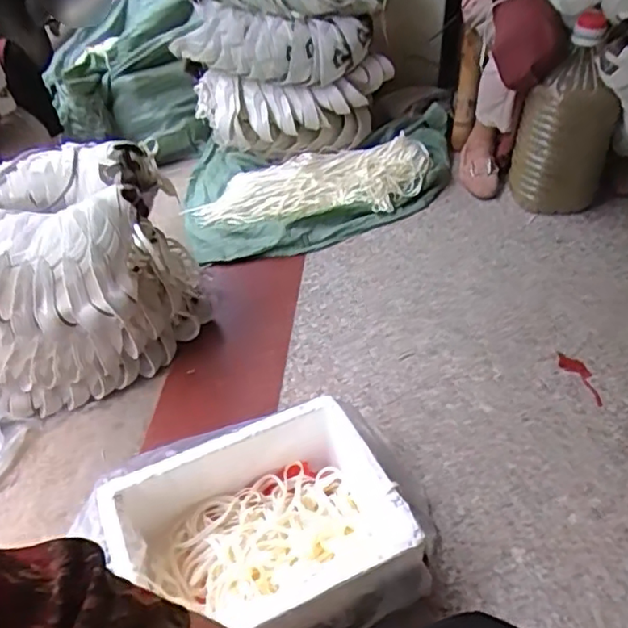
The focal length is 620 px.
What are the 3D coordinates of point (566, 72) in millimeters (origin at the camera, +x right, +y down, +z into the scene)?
(504, -483, 1231)

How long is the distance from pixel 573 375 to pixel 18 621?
1.02 meters

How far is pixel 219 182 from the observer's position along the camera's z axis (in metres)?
1.76

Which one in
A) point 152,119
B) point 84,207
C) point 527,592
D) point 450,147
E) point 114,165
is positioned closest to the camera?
point 527,592

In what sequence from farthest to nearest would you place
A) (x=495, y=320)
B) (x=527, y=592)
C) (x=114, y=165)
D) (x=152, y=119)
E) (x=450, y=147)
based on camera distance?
(x=152, y=119)
(x=450, y=147)
(x=495, y=320)
(x=114, y=165)
(x=527, y=592)

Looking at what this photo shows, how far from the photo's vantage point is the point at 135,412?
111.8cm

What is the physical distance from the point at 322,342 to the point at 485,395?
1.029 feet

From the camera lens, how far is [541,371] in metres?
1.10

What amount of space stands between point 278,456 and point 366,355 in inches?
12.97

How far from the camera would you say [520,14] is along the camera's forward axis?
1.23 metres

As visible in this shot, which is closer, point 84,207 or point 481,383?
point 84,207

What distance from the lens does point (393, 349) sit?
46.06 inches

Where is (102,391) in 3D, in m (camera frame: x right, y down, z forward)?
(-0.392, 0.143, 1.141)

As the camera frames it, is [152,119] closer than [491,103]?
No

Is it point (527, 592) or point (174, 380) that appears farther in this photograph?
point (174, 380)

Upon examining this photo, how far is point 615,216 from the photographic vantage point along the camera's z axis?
1386mm

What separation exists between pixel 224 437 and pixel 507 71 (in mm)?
915

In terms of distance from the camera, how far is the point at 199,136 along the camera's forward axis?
175.6 cm

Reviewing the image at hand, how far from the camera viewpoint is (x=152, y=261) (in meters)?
1.06

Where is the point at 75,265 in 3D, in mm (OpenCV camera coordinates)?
(-379, -78, 980)

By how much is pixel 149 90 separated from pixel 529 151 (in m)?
1.03

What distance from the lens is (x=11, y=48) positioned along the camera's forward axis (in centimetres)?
173.2

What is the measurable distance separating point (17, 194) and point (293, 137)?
677mm
